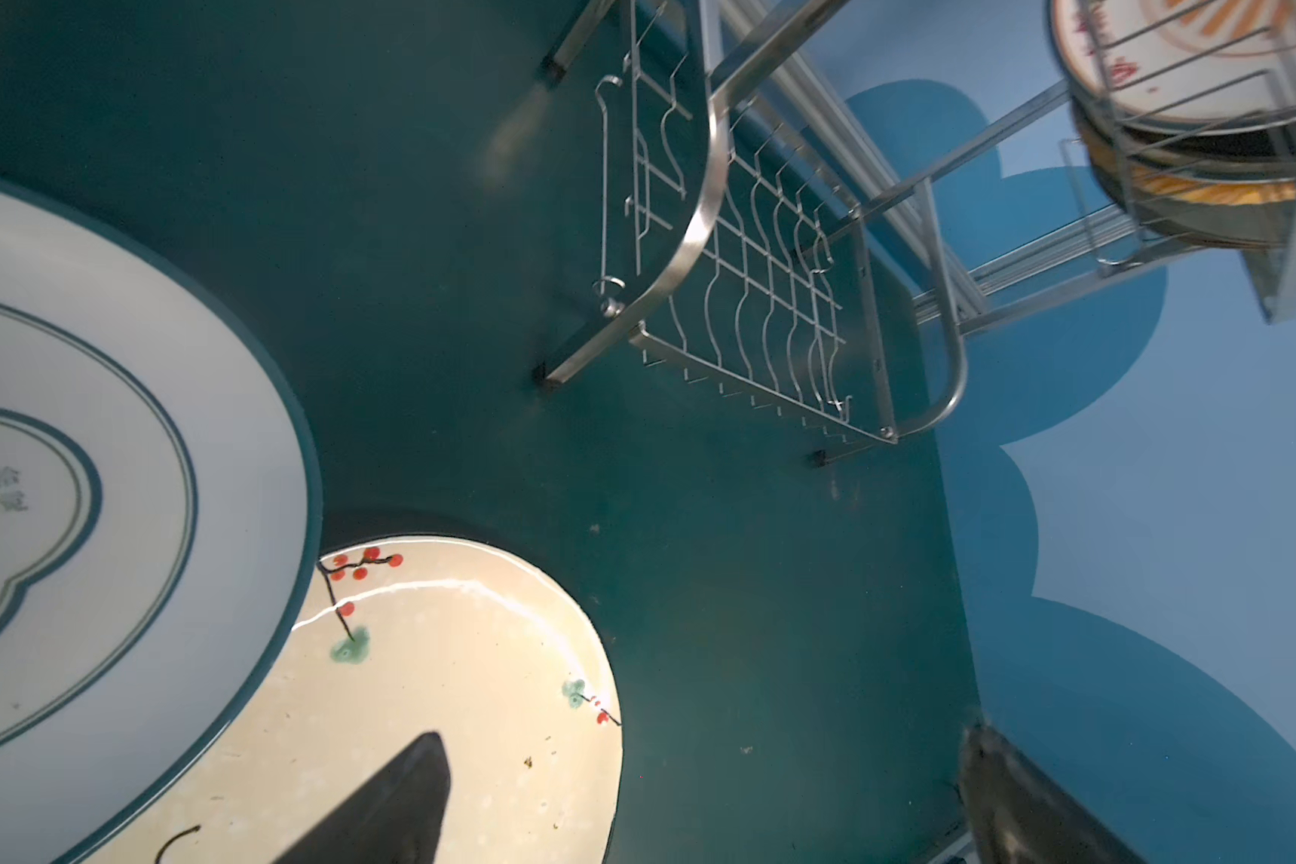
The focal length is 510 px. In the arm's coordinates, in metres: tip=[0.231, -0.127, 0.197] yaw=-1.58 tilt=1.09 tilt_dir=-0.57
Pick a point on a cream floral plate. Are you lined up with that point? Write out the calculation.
Cream floral plate: at (476, 665)
Where the gripper would land if lowered vertically: (391, 709)
Gap right in the picture ≈ 0.032 m
Gap up in the picture ≈ 0.016 m
Picture right, in the arm's axes = (cos(yaw), sin(yaw)) = (cos(-1.58), sin(-1.58)) = (-0.009, -1.000)
Picture up, in the arm's axes = (-sin(yaw), cos(yaw)) = (1.000, -0.009)
Move = gap right × picture right + gap up × picture up = 0.032 × (-0.009, -1.000) + 0.016 × (1.000, -0.009) = (0.016, -0.032) m
Target = tip + move = (0.231, -0.127) + (0.016, -0.032) = (0.247, -0.159) m
Length of the move = √(0.016² + (-0.032)²) = 0.036 m
Lined up (within 0.02 m)? 0.036 ≥ 0.02, so no
